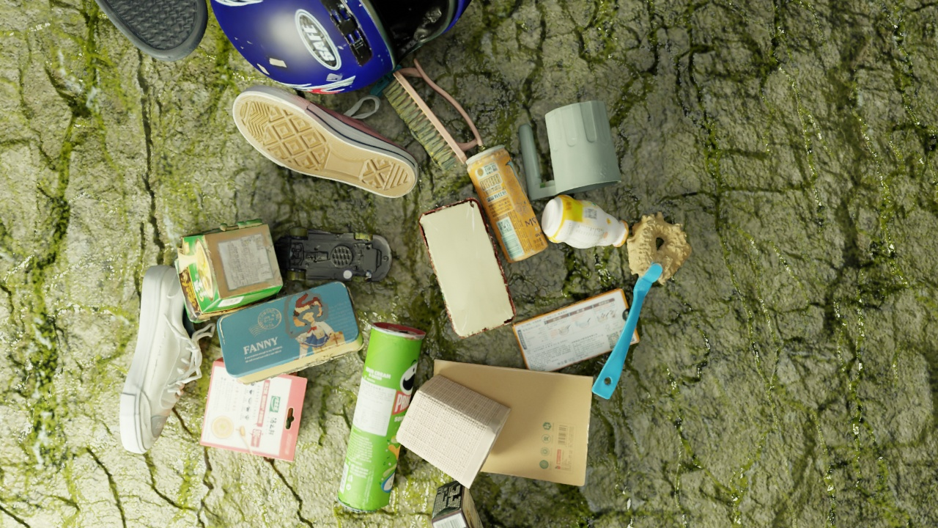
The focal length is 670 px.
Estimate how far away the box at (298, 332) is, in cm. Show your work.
Endpoints: (222, 353), (354, 313)
Physical span ≈ 17.7 cm
Span in pixels = √((354 - 222)² + (353 - 313)²) = 138 px
Distance from the camera = focal length × physical span / span in pixels = 670 × 17.7 / 138 = 85.9 cm
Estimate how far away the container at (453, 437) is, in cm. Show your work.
Endpoints: (410, 403), (491, 447)
Physical span ≈ 11.6 cm
Span in pixels = √((491 - 410)² + (447 - 403)²) = 92 px
Distance from the camera = focal length × physical span / span in pixels = 670 × 11.6 / 92 = 84.5 cm
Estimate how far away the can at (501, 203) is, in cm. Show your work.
Endpoints: (483, 150), (529, 257)
Physical span ≈ 15.0 cm
Span in pixels = √((529 - 483)² + (257 - 150)²) = 116 px
Distance from the camera = focal length × physical span / span in pixels = 670 × 15.0 / 116 = 86.6 cm
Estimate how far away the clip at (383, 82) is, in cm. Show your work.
Endpoints: (394, 70), (375, 96)
Physical span ≈ 4.3 cm
Span in pixels = √((394 - 375)² + (96 - 70)²) = 32 px
Distance from the camera = focal length × physical span / span in pixels = 670 × 4.3 / 32 = 90.0 cm
